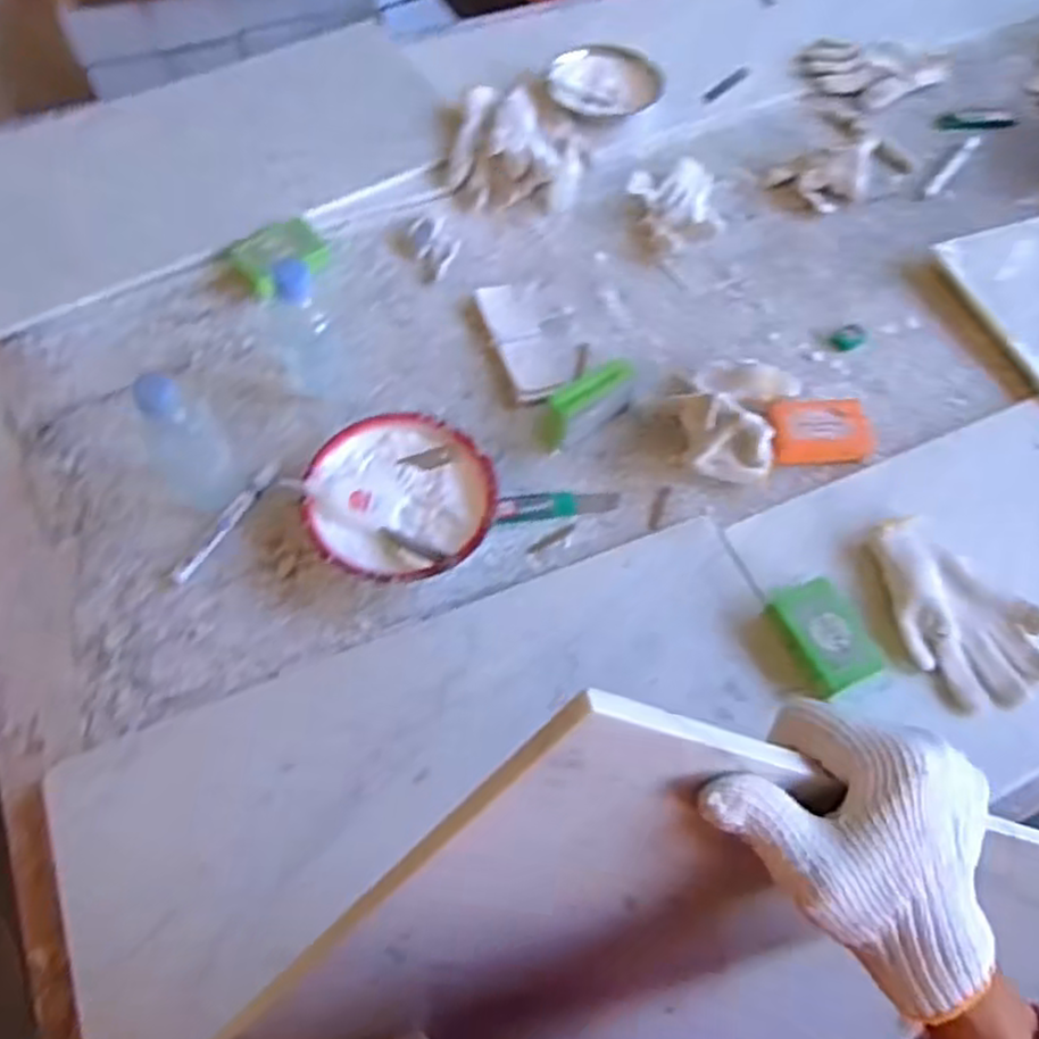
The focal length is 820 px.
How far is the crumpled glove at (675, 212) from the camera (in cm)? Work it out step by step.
Endpoints: (641, 169), (671, 254)
Real size ≈ 10.9 cm
Apparent size = sqrt((671 - 641)^2 + (254 - 169)^2) = 90 px
Distance from the camera = focal length * real size / apparent size = 820 * 10.9 / 90 = 99.3 cm
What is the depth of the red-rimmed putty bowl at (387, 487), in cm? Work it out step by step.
Endpoints: (302, 499), (499, 499)
Real size ≈ 18.3 cm
Apparent size = 499 - 302 = 197 px
Distance from the camera = focal length * real size / apparent size = 820 * 18.3 / 197 = 76.2 cm
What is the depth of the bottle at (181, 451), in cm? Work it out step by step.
Endpoints: (140, 376), (226, 505)
Real size ≈ 13.7 cm
Apparent size = sqrt((226 - 140)^2 + (505 - 376)^2) = 155 px
Distance from the camera = focal length * real size / apparent size = 820 * 13.7 / 155 = 72.5 cm
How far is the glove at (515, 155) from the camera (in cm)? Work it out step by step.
Endpoints: (445, 158), (587, 158)
Real size ≈ 17.6 cm
Apparent size = 587 - 445 = 142 px
Distance from the camera = focal length * real size / apparent size = 820 * 17.6 / 142 = 101.6 cm
